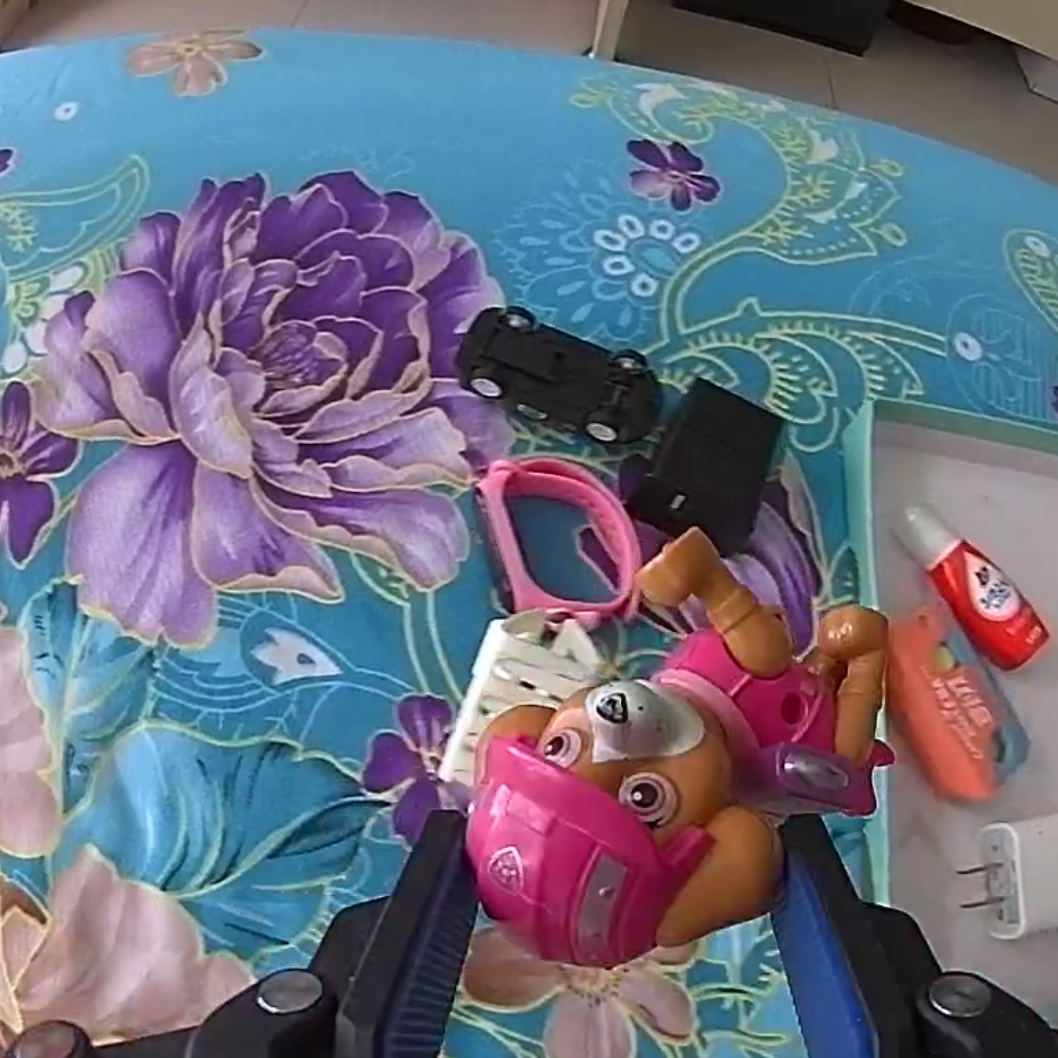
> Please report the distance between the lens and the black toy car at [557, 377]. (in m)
0.288 m.
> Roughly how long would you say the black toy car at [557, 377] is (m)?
0.075 m.
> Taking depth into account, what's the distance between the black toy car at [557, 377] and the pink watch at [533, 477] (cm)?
3.7 cm.
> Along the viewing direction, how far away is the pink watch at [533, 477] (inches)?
11.3 in.
